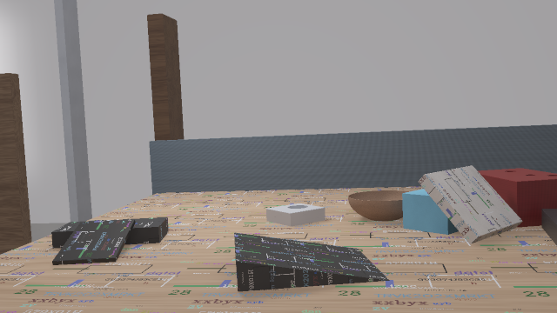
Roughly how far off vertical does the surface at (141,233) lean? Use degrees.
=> About 0°.
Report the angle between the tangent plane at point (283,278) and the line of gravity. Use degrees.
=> About 0°.
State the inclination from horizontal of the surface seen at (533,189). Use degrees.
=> About 90°.
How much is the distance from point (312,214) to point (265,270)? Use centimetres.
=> About 31.1 centimetres.
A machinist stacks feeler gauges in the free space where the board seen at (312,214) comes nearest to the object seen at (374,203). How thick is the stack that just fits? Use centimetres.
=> About 3.6 centimetres.
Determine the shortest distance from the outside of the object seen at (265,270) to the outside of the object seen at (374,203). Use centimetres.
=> About 13.7 centimetres.
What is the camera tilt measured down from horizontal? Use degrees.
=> About 4°.
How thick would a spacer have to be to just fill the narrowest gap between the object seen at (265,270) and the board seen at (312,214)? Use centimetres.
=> About 15.1 centimetres.
